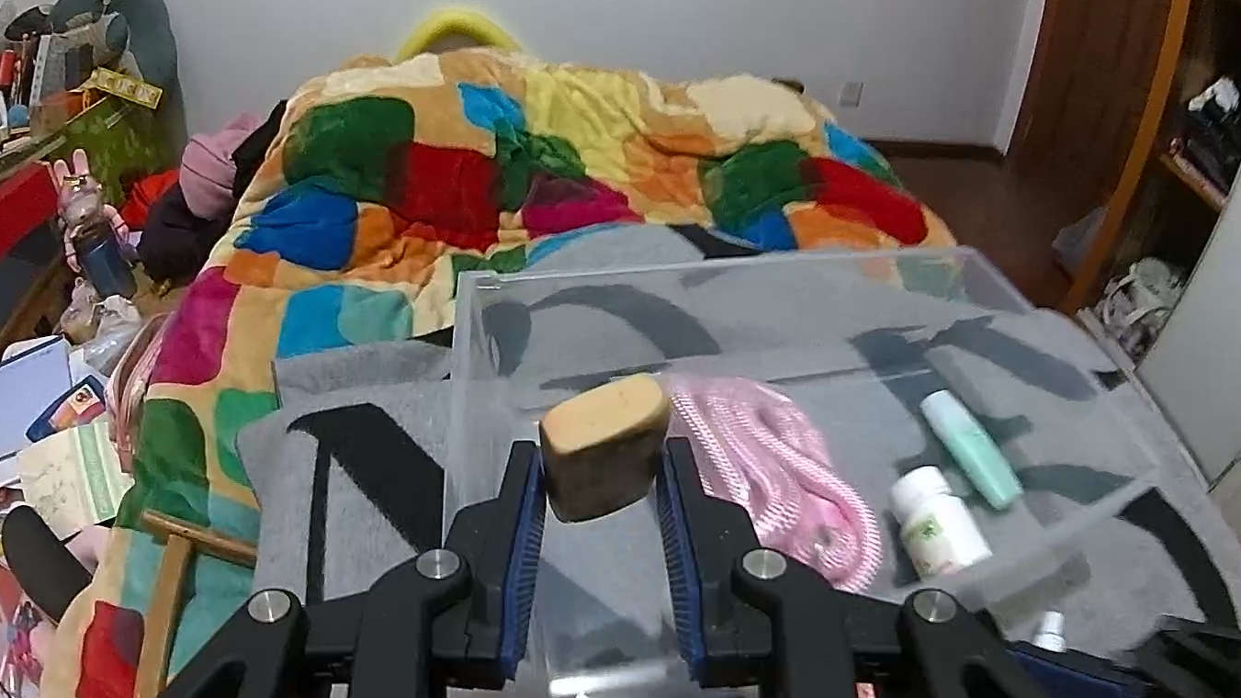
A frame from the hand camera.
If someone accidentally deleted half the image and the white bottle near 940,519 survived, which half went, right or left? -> left
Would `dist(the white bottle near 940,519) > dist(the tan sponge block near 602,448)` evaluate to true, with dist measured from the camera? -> yes
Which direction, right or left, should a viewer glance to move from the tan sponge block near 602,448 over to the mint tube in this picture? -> right
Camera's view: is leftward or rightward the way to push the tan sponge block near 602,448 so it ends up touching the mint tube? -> rightward
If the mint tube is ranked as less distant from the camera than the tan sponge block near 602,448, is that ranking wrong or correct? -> wrong
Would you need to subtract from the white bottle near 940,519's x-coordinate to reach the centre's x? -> yes
